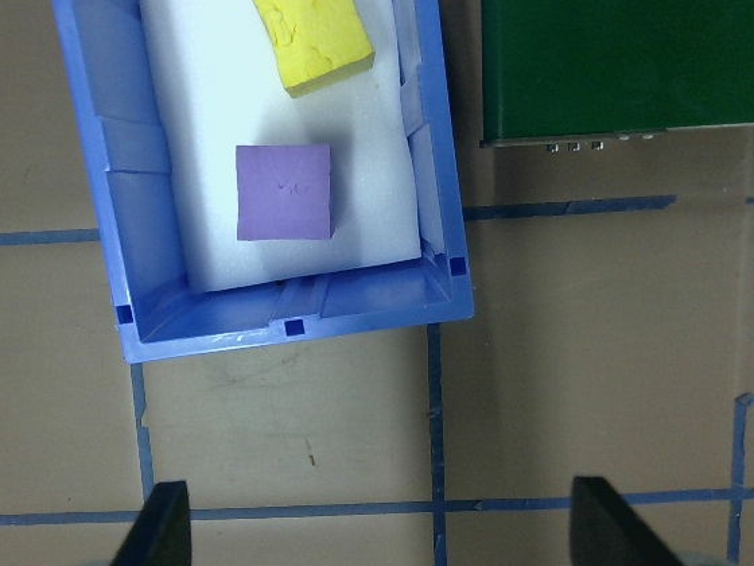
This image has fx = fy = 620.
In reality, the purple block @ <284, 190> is 2.3 inches wide.
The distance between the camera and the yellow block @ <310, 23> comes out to 14.9 inches.
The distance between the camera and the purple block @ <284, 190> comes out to 15.2 inches.
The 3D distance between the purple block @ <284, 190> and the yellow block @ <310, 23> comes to 4.0 inches.
